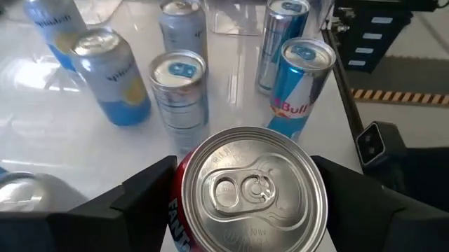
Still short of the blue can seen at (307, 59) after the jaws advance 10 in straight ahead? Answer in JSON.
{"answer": false}
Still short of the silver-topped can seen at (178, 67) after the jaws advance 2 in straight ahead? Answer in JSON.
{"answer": true}
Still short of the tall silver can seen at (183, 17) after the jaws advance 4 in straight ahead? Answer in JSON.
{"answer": true}
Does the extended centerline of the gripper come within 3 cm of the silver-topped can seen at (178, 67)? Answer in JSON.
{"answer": false}
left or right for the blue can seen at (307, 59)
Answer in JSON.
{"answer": "right"}
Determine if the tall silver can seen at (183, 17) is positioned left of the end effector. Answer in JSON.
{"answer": true}
